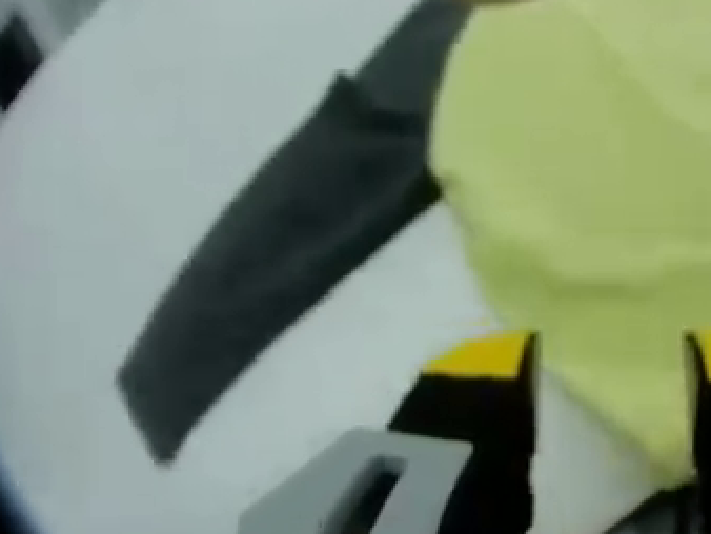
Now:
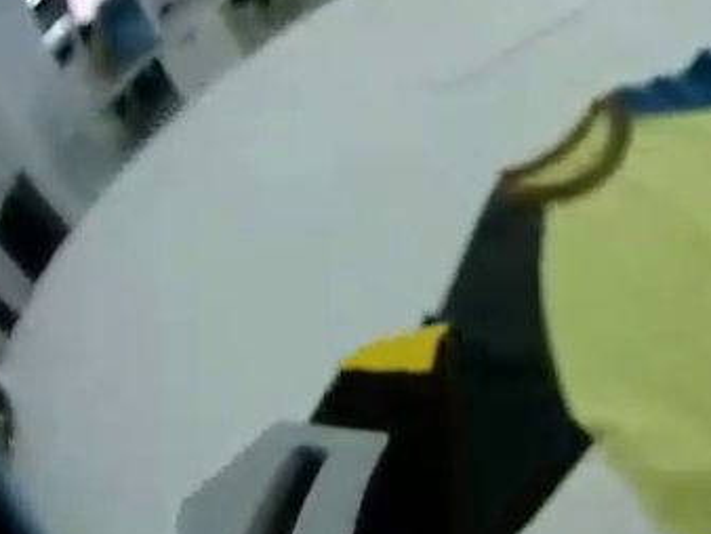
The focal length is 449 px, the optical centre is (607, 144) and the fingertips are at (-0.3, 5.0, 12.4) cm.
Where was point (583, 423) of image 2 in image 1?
[439, 177]
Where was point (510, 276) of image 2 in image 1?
[419, 51]
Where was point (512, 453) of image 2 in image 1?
[368, 195]
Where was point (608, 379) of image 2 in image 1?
[480, 149]
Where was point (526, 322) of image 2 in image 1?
[420, 89]
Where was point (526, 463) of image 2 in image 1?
[376, 208]
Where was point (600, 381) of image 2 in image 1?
[471, 149]
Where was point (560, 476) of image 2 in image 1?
[403, 223]
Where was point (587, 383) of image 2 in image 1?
[457, 147]
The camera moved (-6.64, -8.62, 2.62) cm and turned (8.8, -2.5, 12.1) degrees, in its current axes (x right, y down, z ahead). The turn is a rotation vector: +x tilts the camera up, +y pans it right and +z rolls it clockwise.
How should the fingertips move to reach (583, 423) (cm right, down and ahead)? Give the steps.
Same point in image 1: (439, 177)
Lens distortion: too large to triangulate
Depth ≈ 22.9 cm
Right of the camera ≈ -1.4 cm
Down from the camera ≈ 16.6 cm
From the fingertips = (right, down, depth) - fingertips = (-1.4, 16.6, 22.9) - (-0.3, 5.0, 12.4) = (-1.1, 11.6, 10.5) cm
Between the fingers? no
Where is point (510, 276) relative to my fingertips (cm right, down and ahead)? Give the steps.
Same point in image 1: (419, 51)
Lens distortion: too large to triangulate
Depth ≈ 31.2 cm
Right of the camera ≈ -7.1 cm
Down from the camera ≈ 9.6 cm
From the fingertips = (right, down, depth) - fingertips = (-7.1, 9.6, 31.2) - (-0.3, 5.0, 12.4) = (-6.8, 4.6, 18.8) cm
Between the fingers? no
